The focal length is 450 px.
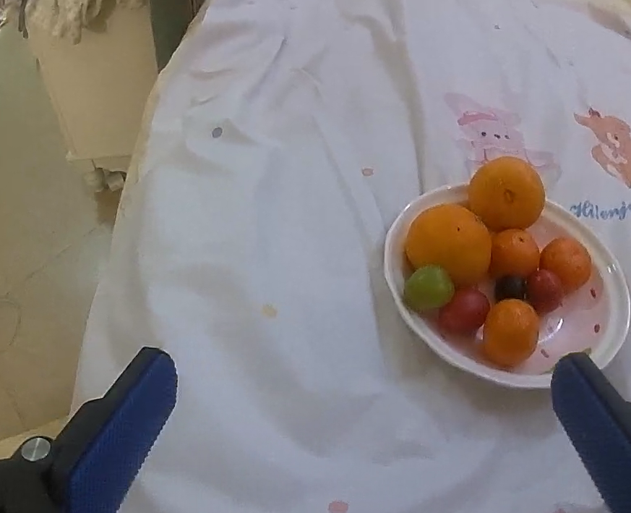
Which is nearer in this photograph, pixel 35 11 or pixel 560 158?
pixel 560 158

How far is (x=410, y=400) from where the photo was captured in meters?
0.262

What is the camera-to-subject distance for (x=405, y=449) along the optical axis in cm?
24.1

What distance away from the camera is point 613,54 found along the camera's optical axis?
0.595 m

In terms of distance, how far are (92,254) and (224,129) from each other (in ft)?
2.387

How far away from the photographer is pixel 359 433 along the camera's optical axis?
0.806 ft

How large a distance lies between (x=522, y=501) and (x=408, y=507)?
0.070 m

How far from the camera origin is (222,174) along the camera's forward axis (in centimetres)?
34.8

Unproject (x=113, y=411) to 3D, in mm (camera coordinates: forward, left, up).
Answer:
(83, 43, -33)

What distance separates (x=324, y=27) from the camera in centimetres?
55.8

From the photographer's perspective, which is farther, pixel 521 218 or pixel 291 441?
pixel 521 218

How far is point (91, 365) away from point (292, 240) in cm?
17.8

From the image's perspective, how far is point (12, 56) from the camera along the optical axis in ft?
5.438

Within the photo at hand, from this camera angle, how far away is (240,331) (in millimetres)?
271

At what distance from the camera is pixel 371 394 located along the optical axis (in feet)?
0.855

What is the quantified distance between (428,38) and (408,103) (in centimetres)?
17.6

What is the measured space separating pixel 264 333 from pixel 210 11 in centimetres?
38.8

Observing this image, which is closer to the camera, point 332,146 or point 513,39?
point 332,146

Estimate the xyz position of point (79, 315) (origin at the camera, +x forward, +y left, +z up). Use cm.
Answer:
(85.0, 50.5, -13.0)

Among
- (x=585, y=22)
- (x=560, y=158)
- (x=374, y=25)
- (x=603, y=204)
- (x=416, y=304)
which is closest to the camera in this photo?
(x=416, y=304)

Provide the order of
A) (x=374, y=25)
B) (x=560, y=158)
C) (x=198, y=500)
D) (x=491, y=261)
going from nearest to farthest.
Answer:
(x=198, y=500) → (x=491, y=261) → (x=560, y=158) → (x=374, y=25)

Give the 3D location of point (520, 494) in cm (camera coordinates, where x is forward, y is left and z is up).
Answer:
(21.6, -11.6, -14.4)

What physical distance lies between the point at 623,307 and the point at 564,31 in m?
0.604
